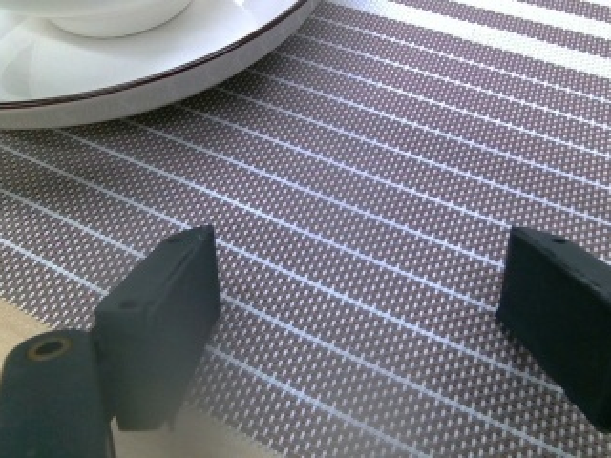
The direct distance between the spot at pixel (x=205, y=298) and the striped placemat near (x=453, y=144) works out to 0.093 m.
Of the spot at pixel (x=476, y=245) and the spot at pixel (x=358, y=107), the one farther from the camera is the spot at pixel (x=358, y=107).
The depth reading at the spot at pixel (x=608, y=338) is 0.061 m.
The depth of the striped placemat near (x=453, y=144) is 0.130 m.
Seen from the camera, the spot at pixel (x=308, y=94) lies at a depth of 0.143 m.
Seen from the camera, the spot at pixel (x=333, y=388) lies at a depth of 0.097 m.
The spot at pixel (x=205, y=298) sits 0.079 m from the camera.
